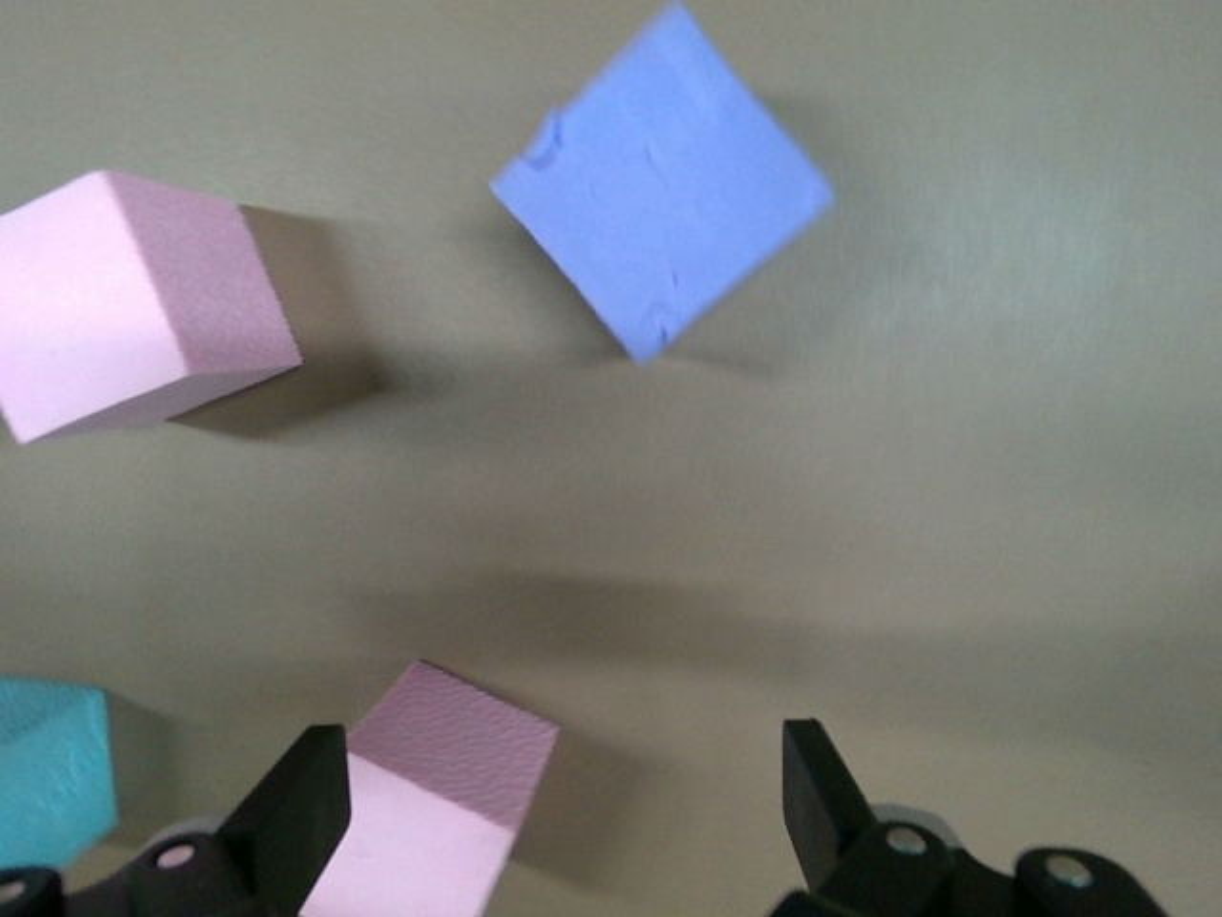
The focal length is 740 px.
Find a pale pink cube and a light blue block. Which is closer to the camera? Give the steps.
Pale pink cube: pixel (142, 314), depth ≈ 20.3 cm
Light blue block: pixel (663, 182), depth ≈ 17.8 cm
Comparison: 17.8 < 20.3
Closer to the camera: light blue block
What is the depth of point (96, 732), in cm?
29.4
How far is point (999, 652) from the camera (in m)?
0.25
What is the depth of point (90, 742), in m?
0.29
